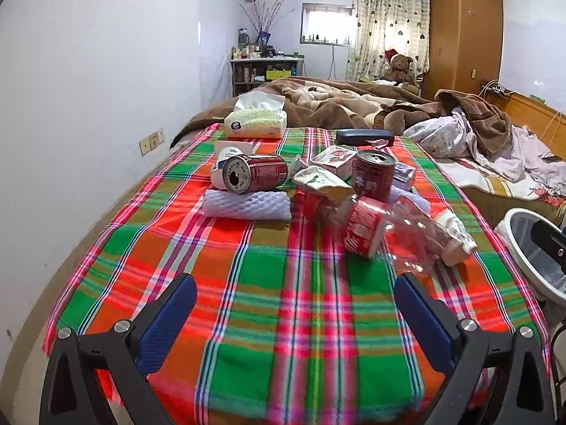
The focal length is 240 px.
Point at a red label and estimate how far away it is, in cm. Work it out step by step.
Position in the image: (378, 232)
Edges: (355, 253), (375, 200)
Size in the image = √((375 - 355)² + (253 - 200)²) = 57 px
Physical size ≈ 5.6 cm
Depth = focal length · physical size / size in the image = 240 · 5.6 / 57 = 23.6 cm
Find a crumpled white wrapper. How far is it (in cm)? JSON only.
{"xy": [323, 181], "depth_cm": 28.0}
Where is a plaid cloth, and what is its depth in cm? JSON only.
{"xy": [261, 302], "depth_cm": 19.7}
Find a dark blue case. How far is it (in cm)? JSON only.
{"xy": [364, 136], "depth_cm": 51.4}
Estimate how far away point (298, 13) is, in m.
2.09
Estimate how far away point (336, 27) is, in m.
2.19
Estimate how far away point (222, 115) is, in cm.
68.2
